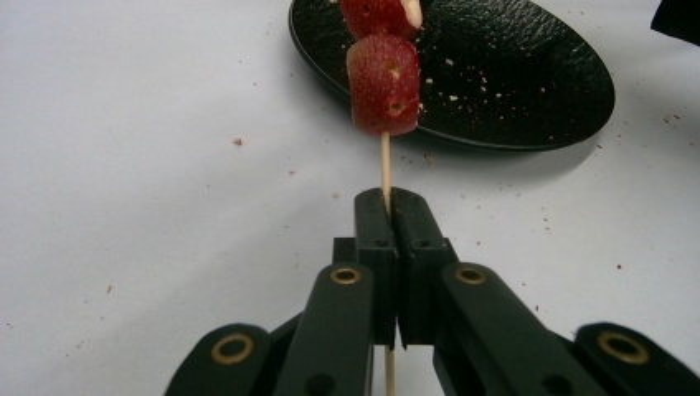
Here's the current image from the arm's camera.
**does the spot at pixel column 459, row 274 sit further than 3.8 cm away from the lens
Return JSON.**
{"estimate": true}

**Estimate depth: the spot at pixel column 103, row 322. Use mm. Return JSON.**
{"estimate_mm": 118}

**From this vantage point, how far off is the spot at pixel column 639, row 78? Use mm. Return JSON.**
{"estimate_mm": 280}

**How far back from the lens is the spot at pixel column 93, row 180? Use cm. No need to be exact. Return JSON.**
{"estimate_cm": 15}

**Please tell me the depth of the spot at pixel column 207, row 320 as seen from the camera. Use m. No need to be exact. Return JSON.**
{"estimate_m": 0.12}

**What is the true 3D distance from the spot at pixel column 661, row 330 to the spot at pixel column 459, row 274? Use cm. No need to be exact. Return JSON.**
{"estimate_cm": 14}

